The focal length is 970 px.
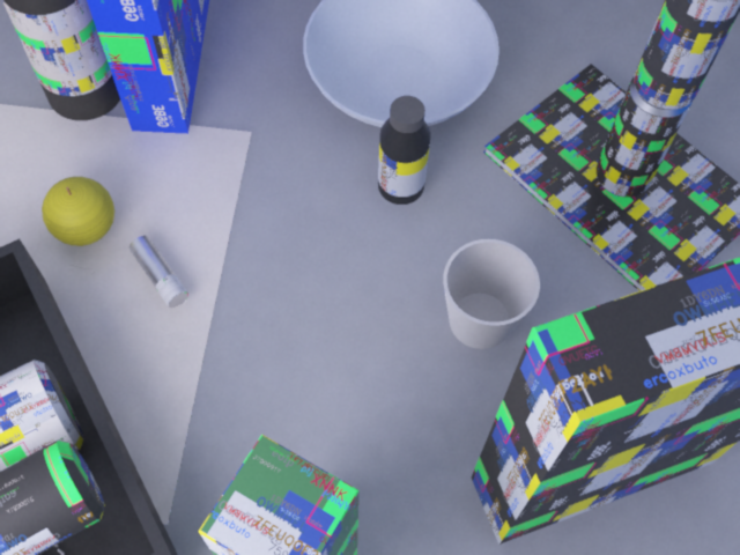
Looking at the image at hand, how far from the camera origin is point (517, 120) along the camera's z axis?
0.95 meters

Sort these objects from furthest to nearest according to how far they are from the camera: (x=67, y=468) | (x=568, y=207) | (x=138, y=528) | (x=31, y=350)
1. (x=568, y=207)
2. (x=31, y=350)
3. (x=138, y=528)
4. (x=67, y=468)

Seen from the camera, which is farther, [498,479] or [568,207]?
[568,207]

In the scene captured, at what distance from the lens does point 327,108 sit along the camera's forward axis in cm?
97.0

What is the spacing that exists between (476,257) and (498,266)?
2.3cm

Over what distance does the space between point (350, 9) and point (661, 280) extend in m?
0.41

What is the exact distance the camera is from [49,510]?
0.67 metres

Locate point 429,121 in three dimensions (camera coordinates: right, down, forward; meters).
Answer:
(0.055, -0.144, 0.903)

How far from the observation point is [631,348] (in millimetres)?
525

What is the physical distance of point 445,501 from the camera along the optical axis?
2.608 ft

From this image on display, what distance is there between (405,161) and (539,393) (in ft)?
1.15

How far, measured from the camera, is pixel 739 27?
3.369ft

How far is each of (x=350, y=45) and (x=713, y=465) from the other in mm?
531

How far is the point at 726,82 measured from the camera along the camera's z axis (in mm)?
993

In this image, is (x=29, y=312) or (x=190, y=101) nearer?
(x=29, y=312)

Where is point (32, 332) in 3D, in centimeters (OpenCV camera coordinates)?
(-29.5, 4.8, 85.0)

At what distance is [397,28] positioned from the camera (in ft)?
3.30
